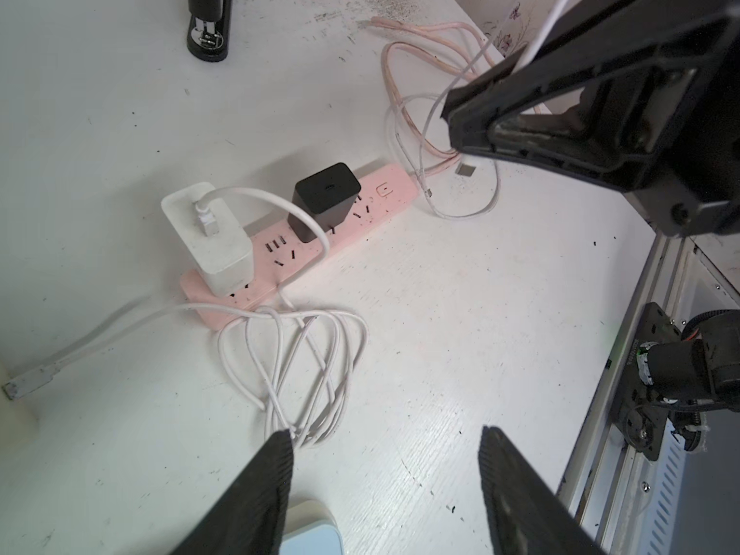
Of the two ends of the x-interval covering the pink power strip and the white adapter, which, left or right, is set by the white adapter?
left
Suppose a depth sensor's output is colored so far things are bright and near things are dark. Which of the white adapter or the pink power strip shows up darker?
the white adapter
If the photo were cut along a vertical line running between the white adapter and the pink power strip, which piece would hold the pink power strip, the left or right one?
right
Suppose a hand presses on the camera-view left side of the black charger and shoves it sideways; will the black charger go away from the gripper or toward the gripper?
toward the gripper
